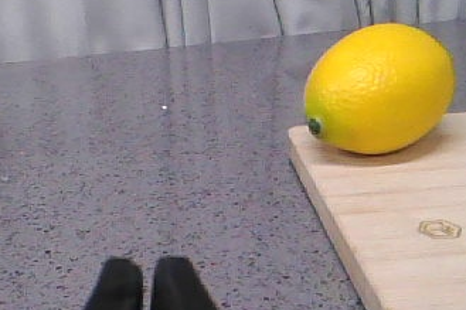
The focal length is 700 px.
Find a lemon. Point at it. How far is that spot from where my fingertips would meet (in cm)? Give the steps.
Where the fingertips would meet: at (145, 307), depth ≈ 11.6 cm
Lemon: at (378, 87), depth ≈ 35.0 cm
Forward = object depth - fingertip depth = 35.0 - 11.6 = 23.4 cm
Right of the fingertips ≈ 11.6 cm
Down from the fingertips ≈ -4.4 cm
Distance = √(forward² + right² + down²) = √(23.4² + 11.6² + (-4.4)²) = 26.5 cm
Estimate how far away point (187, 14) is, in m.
0.735
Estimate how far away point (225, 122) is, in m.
0.510
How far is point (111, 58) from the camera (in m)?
0.723
